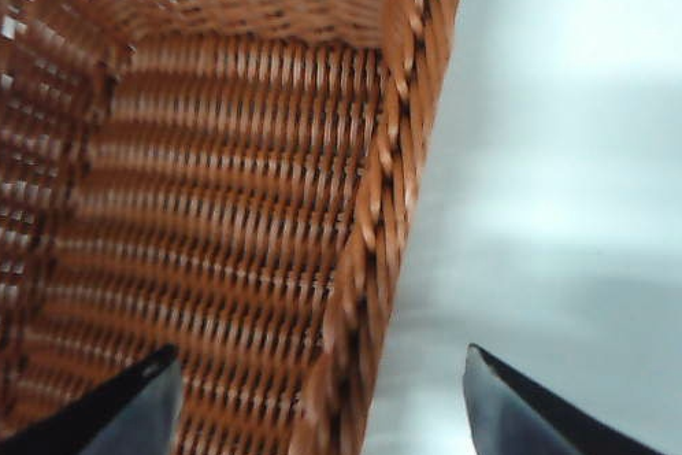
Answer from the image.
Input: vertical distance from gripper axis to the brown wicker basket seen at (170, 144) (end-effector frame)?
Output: 1.5cm up
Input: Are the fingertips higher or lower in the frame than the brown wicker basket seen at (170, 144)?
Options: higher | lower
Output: lower
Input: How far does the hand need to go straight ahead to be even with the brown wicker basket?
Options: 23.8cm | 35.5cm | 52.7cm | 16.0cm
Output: 16.0cm
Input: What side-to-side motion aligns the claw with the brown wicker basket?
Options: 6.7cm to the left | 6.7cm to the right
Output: 6.7cm to the left
